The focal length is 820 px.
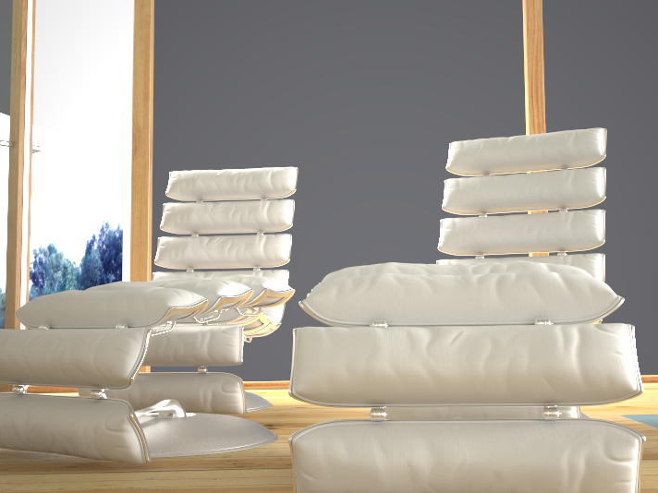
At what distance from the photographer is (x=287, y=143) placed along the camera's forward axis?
12.9 ft

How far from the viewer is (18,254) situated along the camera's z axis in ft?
10.5

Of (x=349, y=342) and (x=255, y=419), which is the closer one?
(x=349, y=342)

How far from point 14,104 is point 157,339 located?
4.06ft

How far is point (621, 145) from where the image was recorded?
391 centimetres

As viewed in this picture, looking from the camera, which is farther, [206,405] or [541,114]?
[541,114]

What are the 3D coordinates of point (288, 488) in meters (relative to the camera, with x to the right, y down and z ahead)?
(-0.07, 0.45, 1.53)

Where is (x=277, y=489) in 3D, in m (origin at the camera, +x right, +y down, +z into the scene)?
(-0.09, 0.45, 1.52)

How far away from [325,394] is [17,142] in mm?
2337

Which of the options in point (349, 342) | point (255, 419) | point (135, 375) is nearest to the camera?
point (349, 342)

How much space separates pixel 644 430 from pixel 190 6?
2.88m

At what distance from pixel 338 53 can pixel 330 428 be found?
290 centimetres

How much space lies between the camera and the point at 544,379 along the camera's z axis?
1.27 meters

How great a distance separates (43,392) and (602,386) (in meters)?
3.10

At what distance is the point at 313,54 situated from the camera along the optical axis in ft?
13.0

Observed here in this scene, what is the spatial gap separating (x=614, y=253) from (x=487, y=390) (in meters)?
2.81

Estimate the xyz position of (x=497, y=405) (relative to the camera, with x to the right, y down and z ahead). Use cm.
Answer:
(28, 26, 132)

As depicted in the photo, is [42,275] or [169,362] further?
[42,275]

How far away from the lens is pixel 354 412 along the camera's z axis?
110 inches

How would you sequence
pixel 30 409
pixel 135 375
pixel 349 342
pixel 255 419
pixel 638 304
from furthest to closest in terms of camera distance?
pixel 638 304 > pixel 255 419 > pixel 30 409 > pixel 135 375 > pixel 349 342

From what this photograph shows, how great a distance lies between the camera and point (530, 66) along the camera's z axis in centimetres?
393

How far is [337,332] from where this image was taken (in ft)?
4.42

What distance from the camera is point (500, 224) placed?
8.99 ft
